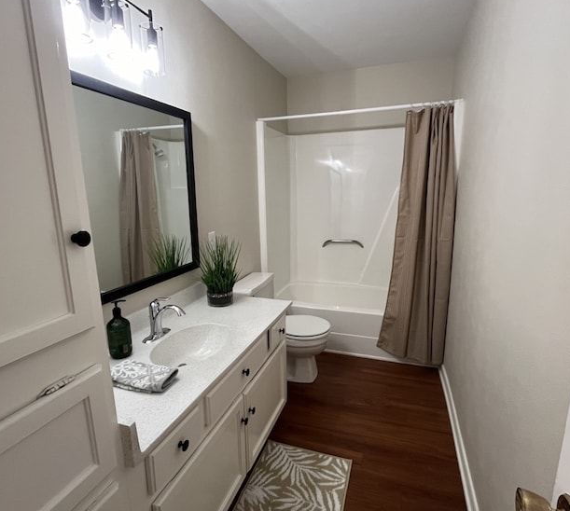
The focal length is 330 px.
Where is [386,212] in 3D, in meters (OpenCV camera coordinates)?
(0.99, -0.42, 3.19)

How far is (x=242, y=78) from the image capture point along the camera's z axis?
2376mm

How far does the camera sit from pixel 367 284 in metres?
3.38

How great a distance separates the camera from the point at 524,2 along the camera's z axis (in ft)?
3.55

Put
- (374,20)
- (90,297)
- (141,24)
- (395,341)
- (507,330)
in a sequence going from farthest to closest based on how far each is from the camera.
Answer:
(395,341) → (374,20) → (141,24) → (507,330) → (90,297)

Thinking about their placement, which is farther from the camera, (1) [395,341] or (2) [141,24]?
(1) [395,341]

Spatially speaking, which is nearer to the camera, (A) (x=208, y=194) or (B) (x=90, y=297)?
(B) (x=90, y=297)

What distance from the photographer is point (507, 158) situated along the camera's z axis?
1.19m

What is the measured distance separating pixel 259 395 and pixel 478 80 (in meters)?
1.99

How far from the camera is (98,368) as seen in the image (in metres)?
0.69

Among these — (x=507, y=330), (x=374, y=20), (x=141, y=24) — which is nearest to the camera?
(x=507, y=330)

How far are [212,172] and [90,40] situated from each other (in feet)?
3.06

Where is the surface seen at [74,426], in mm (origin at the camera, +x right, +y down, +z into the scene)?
(-405, 329, 643)

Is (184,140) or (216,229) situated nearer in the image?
(184,140)

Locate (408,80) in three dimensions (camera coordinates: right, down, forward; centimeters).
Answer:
(106, -151, 285)

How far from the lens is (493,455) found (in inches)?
47.4

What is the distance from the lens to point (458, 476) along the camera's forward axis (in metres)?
1.62

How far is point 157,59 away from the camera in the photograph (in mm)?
1493

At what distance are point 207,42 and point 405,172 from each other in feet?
5.15

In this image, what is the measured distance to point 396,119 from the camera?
9.73ft

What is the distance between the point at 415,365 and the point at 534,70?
7.26 ft

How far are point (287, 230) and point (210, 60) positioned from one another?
178 centimetres

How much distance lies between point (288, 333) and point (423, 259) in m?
1.16
